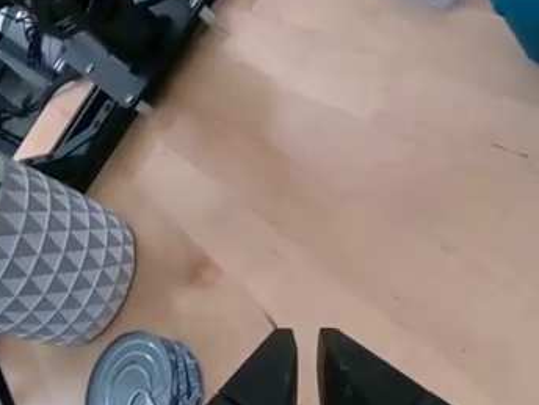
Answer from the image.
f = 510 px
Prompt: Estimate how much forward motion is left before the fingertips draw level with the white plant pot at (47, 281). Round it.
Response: Looking down the gripper's axis, the fingertips are behind the white plant pot at (47, 281) by 10 inches.

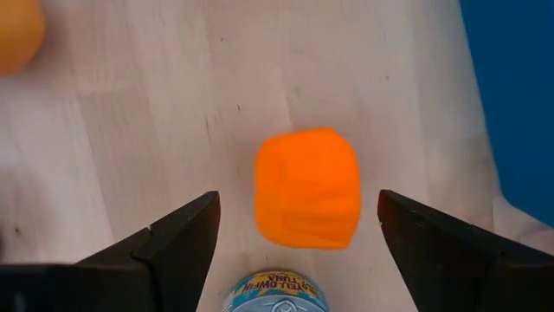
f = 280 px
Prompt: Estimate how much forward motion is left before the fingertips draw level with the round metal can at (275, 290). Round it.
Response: Looking down the gripper's axis, the fingertips are behind the round metal can at (275, 290) by 2 inches.

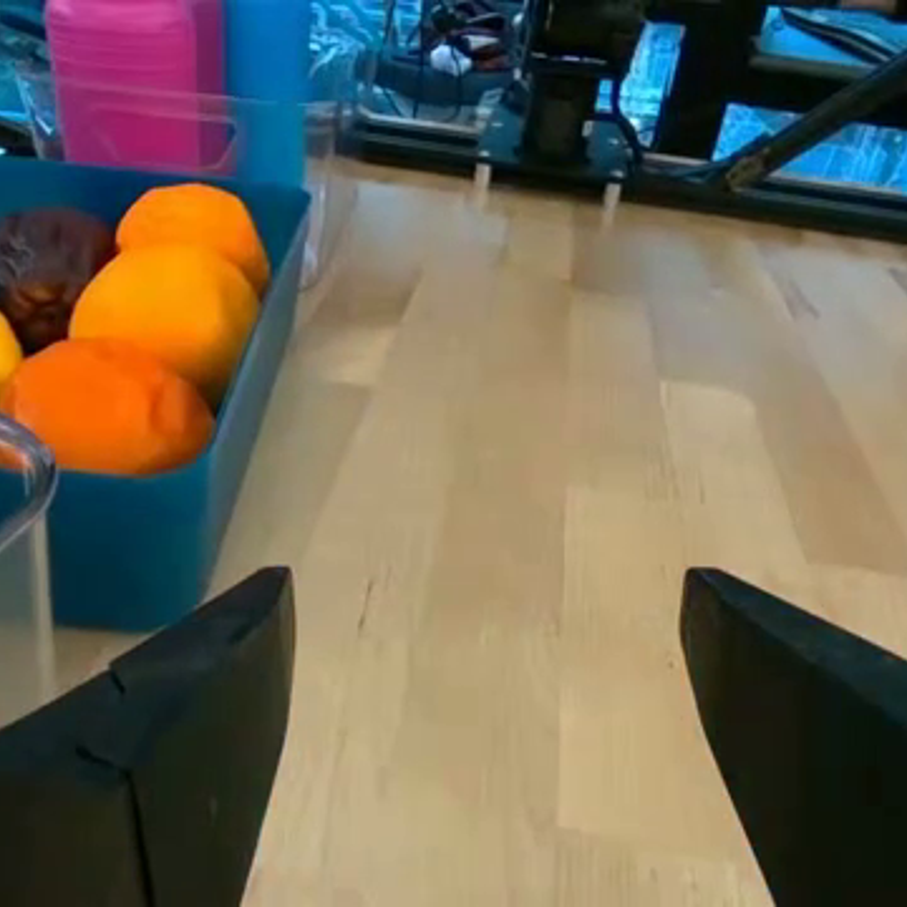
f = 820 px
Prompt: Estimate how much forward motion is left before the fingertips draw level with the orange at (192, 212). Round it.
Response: Looking down the gripper's axis, the fingertips are behind the orange at (192, 212) by 13 inches.

